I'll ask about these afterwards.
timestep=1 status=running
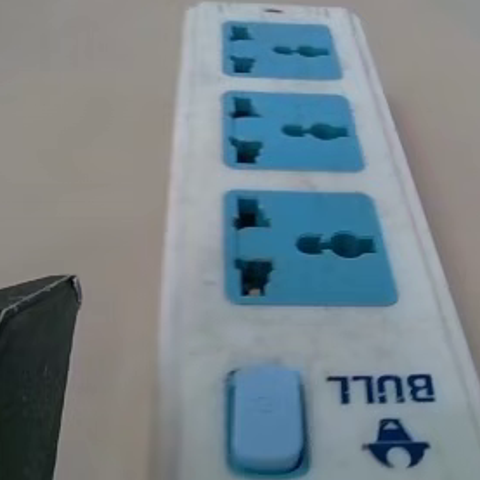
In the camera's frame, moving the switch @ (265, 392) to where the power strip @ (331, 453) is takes 9 mm to the right, 8 mm down and 5 mm back.
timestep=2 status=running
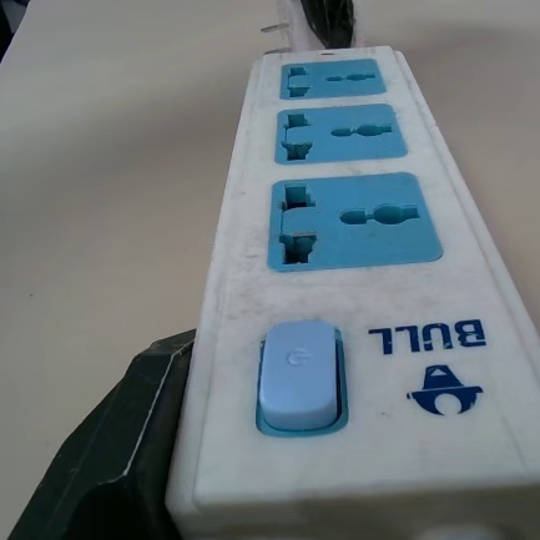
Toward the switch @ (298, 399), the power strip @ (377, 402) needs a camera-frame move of 11 mm to the left, 1 mm up and 2 mm back.
